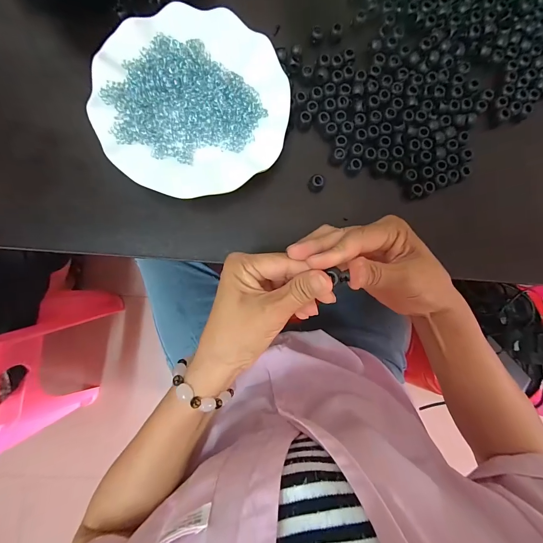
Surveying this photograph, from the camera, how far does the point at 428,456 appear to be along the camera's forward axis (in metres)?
0.278

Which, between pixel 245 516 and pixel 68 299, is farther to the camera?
pixel 68 299

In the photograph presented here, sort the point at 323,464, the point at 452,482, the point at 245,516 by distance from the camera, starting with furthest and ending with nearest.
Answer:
1. the point at 452,482
2. the point at 323,464
3. the point at 245,516

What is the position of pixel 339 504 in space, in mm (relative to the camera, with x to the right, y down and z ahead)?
(43, 147, 188)

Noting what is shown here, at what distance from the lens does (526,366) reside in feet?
2.028

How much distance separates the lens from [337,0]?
1.024 ft

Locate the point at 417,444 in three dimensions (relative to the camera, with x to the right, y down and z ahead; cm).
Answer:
(14.5, 17.1, 29.0)

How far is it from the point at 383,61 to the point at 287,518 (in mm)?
412

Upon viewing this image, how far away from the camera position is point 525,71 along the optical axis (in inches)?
12.05

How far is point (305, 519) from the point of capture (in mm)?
189

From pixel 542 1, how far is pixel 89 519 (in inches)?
27.71

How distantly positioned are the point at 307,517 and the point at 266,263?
0.551 ft

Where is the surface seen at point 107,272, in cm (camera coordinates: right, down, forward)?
(-52.2, 0.1, 94.6)

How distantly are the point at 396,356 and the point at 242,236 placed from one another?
343mm

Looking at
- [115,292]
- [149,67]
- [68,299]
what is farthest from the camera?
[115,292]

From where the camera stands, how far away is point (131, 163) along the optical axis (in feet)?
0.919

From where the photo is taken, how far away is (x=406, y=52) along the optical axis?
0.304 m

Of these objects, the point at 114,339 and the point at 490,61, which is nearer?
the point at 490,61

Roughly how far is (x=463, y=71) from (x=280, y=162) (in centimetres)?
22.0

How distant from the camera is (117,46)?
0.281 meters

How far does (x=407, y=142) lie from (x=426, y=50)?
106 millimetres

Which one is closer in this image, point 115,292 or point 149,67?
point 149,67

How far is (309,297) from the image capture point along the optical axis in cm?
21.7
